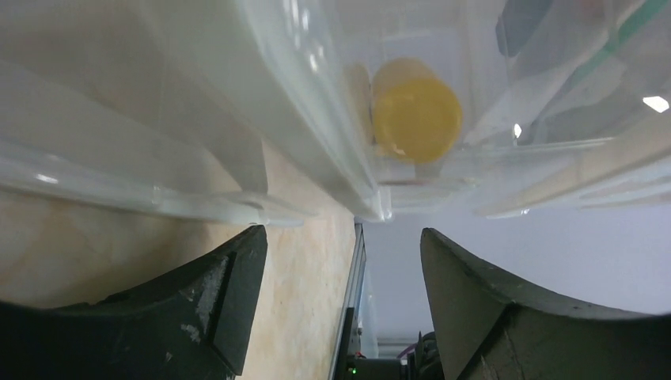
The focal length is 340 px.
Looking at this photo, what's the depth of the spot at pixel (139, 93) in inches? 4.5
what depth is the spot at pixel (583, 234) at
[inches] 24.3
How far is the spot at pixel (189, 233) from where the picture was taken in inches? 5.4
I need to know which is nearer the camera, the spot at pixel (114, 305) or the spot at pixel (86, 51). spot at pixel (114, 305)
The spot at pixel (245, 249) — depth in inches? 4.5
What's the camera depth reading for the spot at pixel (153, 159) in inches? 4.7
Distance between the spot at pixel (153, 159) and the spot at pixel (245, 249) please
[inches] 1.8
